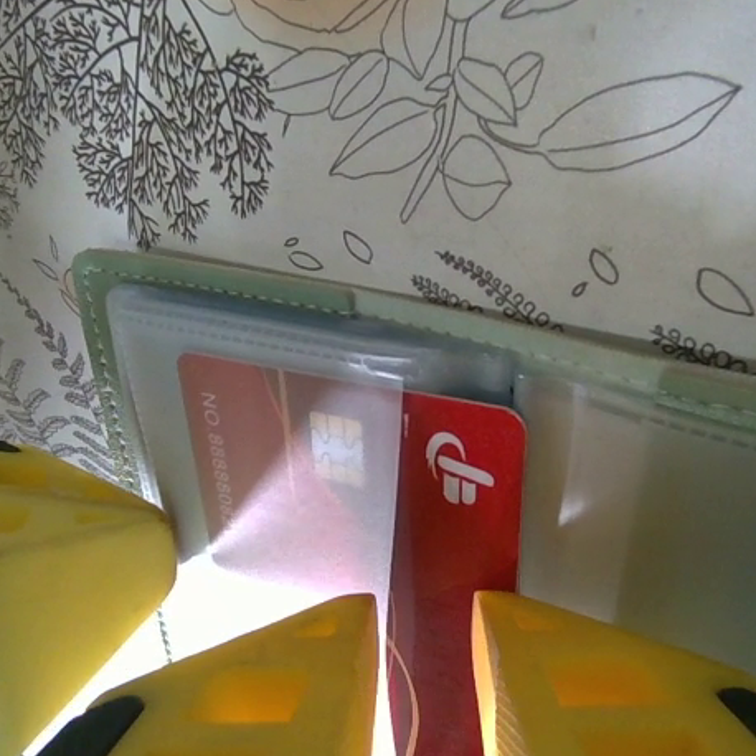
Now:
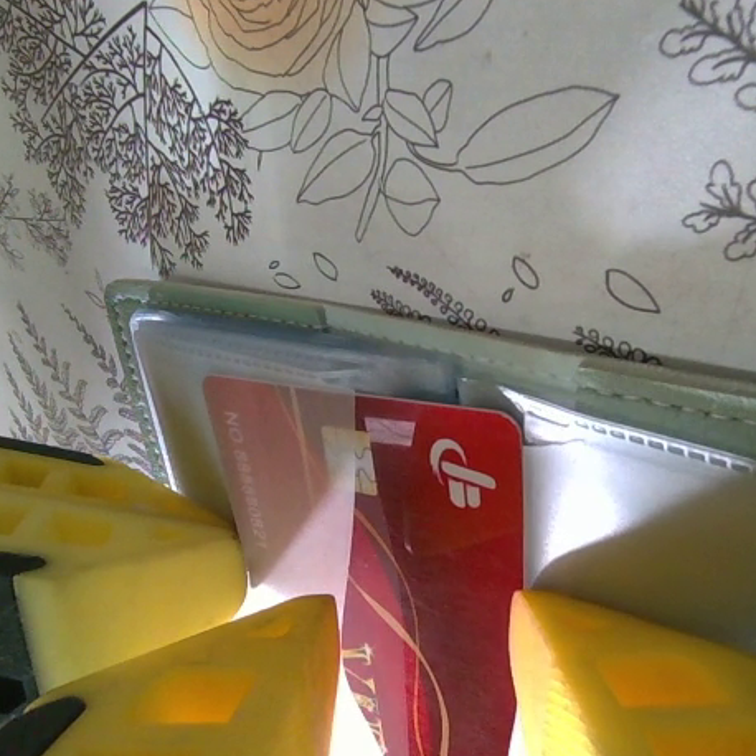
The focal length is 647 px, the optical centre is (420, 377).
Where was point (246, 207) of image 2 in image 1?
[263, 176]
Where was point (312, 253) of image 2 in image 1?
[342, 232]
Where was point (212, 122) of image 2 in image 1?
[227, 78]
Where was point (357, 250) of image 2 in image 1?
[400, 231]
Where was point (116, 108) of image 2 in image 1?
[98, 51]
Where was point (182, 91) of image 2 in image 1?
[191, 39]
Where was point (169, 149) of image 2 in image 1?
[166, 104]
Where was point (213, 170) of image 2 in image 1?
[223, 132]
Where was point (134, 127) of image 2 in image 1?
[121, 76]
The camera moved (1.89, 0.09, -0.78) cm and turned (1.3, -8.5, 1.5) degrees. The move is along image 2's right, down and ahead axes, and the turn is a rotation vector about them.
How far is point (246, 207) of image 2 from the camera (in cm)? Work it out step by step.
Match in image 1: (263, 176)
Lens distortion: small
Without the rotation = (263, 176) rotated by (-1.3, 8.5, -1.5) degrees = (358, 200)
Disparity in x = 358 - 246 = 112 px
Pixels from centre = 358 - 420 = -62 px
Depth = (focal length * move right - pixels from centre * move ahead) / disparity = (647 * 1.89 - (-62) * (-0.78)) / 112 = (1222.83 - 48.36) / 112 = 1174.47 / 112 = 10.5 cm
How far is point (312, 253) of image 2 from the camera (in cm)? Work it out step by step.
Match in image 1: (342, 232)
Lens distortion: small
Without the rotation = (342, 232) rotated by (-1.3, 8.5, -1.5) degrees = (435, 249)
Disparity in x = 435 - 312 = 123 px
Pixels from centre = 435 - 420 = 15 px
Depth = (focal length * move right - pixels from centre * move ahead) / disparity = (647 * 1.89 - 15 * (-0.78)) / 123 = (1222.83 - (-11.7)) / 123 = 1234.53 / 123 = 10.0 cm
